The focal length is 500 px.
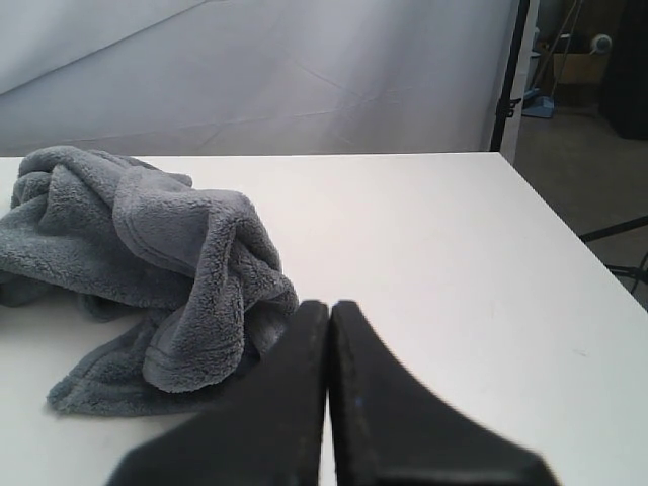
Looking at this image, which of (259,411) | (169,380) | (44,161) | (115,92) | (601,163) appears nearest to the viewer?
(259,411)

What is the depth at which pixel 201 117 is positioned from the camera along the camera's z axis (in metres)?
1.003

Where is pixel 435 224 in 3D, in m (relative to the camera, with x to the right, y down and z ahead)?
(0.113, 0.001, 0.499)

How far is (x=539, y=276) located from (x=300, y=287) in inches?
7.98

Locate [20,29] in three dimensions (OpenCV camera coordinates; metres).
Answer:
(-0.518, -0.331, 0.863)

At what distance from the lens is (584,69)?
8.715 feet

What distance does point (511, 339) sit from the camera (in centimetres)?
36.2

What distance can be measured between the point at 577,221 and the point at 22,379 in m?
1.771

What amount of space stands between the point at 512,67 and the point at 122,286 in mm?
794

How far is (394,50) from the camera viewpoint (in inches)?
36.70

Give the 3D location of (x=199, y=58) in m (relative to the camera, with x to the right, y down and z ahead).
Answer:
(-0.230, -0.308, 0.939)

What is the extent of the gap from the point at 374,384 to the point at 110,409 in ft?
0.908

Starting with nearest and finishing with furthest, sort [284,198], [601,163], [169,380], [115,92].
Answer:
[169,380], [284,198], [115,92], [601,163]

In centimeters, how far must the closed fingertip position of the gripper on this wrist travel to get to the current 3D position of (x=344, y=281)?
30.1

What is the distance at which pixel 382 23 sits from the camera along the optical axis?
90.5cm

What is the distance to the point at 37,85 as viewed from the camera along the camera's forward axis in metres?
0.917

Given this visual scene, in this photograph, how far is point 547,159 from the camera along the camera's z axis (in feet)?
7.169

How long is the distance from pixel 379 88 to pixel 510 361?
0.724 meters

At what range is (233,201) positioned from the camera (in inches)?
11.15

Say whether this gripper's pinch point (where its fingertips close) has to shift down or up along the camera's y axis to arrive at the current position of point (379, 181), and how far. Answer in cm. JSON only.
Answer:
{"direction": "up", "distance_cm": 8.1}

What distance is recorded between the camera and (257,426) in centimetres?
6.4

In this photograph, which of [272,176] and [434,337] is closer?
[434,337]

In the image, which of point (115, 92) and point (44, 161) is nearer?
point (44, 161)

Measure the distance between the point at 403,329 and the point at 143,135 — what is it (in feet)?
2.623

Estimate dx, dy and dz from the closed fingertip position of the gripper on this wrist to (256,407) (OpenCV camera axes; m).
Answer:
(-0.011, -0.008, -0.050)

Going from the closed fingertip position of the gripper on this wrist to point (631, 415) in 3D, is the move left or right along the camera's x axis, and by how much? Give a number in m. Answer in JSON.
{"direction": "right", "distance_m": 0.189}

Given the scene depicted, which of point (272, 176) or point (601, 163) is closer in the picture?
point (272, 176)
